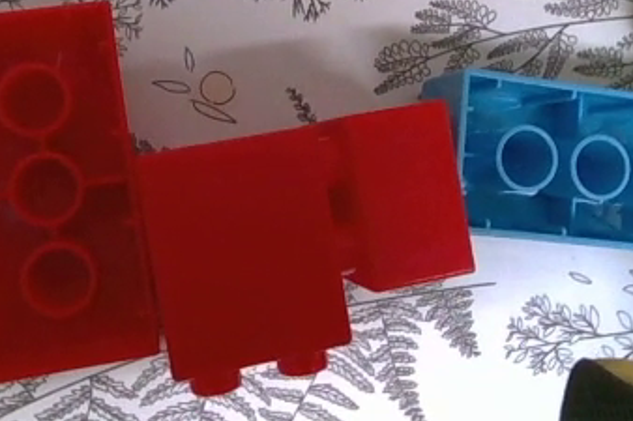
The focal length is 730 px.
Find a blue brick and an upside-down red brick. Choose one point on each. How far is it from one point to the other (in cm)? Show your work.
Blue brick: pixel (602, 176), depth ≈ 14.7 cm
Upside-down red brick: pixel (42, 186), depth ≈ 13.0 cm
Offset across the image ≈ 10.9 cm
Depth offset = 14.7 − 13.0 = 1.7 cm
Total distance = √(offset across the image² + depth offset²) = √(10.9² + 1.7²) = 11.0 cm
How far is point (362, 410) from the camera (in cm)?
15.7
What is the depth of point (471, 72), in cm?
13.9
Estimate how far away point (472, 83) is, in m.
0.14
